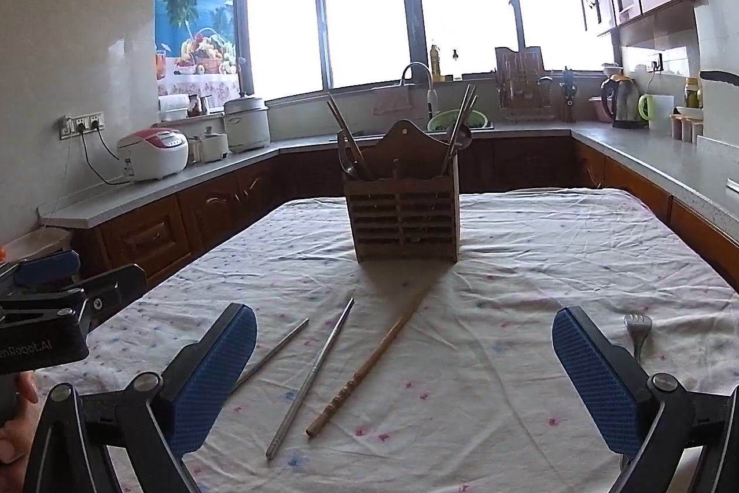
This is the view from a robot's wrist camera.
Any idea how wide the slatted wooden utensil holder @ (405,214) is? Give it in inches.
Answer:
~5.9 in
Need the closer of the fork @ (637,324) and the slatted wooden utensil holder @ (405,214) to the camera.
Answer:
the fork
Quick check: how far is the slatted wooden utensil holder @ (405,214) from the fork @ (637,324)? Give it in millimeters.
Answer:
~309 mm
